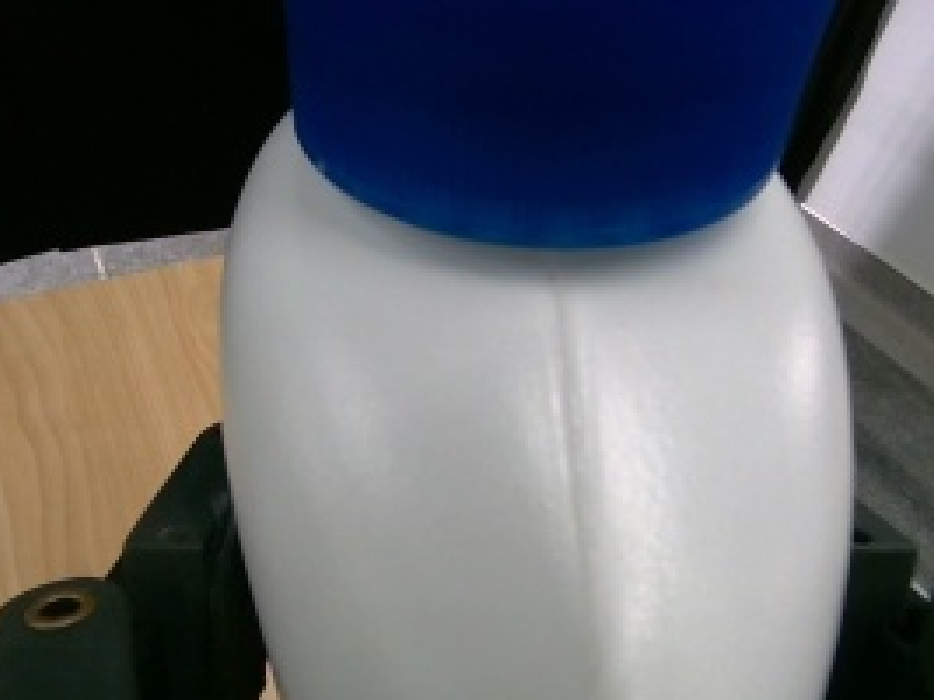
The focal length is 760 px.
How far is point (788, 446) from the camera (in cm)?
6.3
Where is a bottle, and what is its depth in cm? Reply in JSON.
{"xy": [540, 414], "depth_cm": 5.9}
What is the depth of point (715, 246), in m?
0.066
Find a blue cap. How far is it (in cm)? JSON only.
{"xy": [550, 124], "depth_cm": 5.5}
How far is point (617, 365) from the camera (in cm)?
6.0
